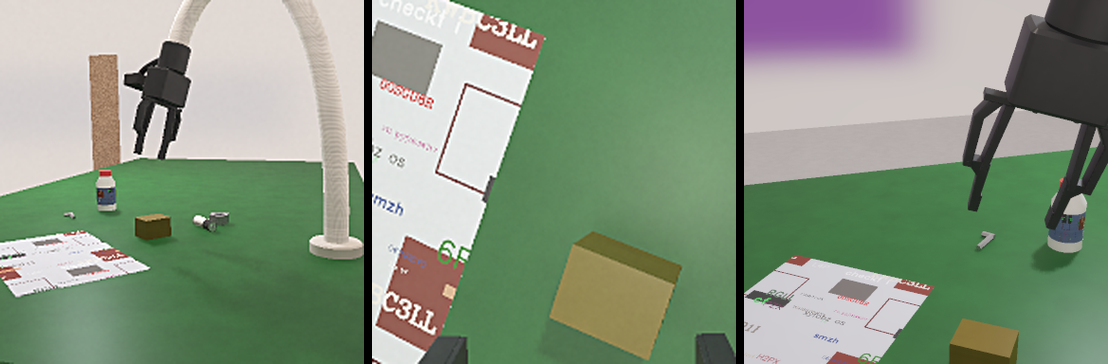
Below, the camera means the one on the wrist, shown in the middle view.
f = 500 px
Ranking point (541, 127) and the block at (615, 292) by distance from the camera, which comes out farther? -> point (541, 127)
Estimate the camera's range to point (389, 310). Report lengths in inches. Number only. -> 14.4
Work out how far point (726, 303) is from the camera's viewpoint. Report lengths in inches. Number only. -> 11.2
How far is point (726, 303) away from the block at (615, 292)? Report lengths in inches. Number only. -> 2.8
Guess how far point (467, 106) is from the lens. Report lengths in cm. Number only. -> 33.2
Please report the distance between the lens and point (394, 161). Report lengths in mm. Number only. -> 354
